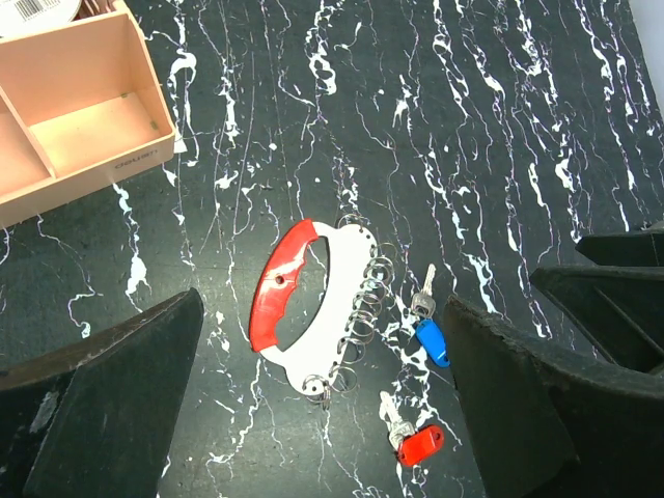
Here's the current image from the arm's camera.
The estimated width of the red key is 22 millimetres.
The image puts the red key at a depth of 349 millimetres.
